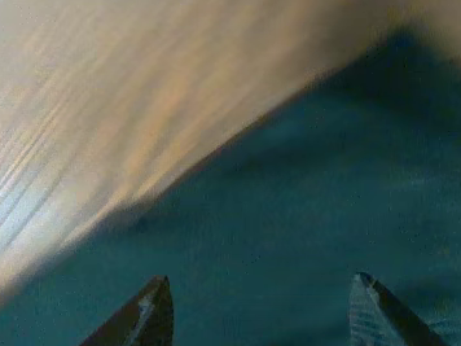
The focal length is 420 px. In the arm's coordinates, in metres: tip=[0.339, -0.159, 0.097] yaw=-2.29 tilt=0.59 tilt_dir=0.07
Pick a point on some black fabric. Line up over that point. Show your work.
Black fabric: pixel (376, 183)
Going straight down, the gripper lands at: (360, 224)
Gap right in the picture ≈ 0.007 m
Gap up in the picture ≈ 0.019 m
Picture right, in the arm's axes = (cos(yaw), sin(yaw)) = (cos(-2.29), sin(-2.29)) = (-0.659, -0.752)
Picture up, in the arm's axes = (-sin(yaw), cos(yaw)) = (0.752, -0.659)
Move = gap right · picture right + gap up · picture up = 0.007 · (-0.659, -0.752) + 0.019 · (0.752, -0.659) = (0.010, -0.018) m
Target = tip + move = (0.339, -0.159) + (0.010, -0.018) = (0.349, -0.177) m
Distance to move = √(0.010² + (-0.018)²) = 0.021 m
Lined up to begin with (within 0.02 m)? 0.021 ≥ 0.02, so no
